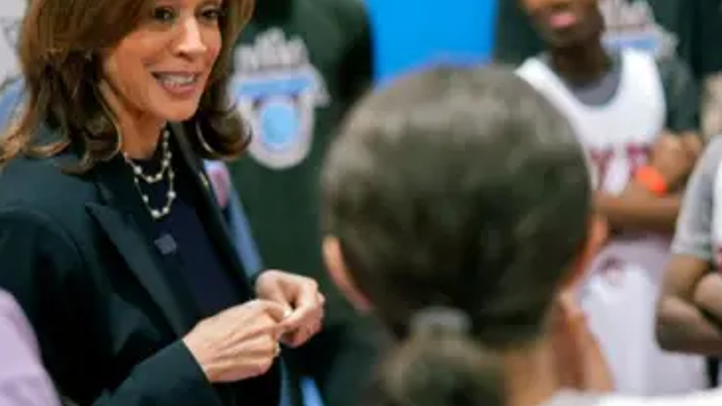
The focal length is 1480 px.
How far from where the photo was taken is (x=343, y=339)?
3328 millimetres

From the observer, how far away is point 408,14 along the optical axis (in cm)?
456

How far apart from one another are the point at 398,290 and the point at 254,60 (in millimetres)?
2661

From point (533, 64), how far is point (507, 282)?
2366mm

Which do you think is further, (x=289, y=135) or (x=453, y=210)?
(x=289, y=135)

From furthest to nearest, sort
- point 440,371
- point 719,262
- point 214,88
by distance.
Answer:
point 719,262 → point 214,88 → point 440,371

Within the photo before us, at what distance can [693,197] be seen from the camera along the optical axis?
271cm

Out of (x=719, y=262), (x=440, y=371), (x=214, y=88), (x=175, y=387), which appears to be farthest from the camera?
(x=719, y=262)

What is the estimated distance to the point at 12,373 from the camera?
106cm

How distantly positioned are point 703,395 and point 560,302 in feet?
0.42

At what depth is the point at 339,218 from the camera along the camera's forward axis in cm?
110

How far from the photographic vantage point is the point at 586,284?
10.6ft

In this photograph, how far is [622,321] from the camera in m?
3.20

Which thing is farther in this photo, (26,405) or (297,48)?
(297,48)

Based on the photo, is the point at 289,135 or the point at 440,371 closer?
the point at 440,371

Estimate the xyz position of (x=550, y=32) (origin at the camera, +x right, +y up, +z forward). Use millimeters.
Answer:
(425, 381, 3291)

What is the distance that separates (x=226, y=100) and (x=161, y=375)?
57 centimetres

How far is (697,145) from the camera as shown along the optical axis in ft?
10.4

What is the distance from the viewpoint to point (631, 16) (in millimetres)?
3522

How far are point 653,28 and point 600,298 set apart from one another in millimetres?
714

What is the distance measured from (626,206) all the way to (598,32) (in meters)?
0.43

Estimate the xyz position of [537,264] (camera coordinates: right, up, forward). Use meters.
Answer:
(0.13, -0.04, 1.05)

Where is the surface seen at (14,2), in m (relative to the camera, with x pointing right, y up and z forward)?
(-1.11, 0.64, 4.81)
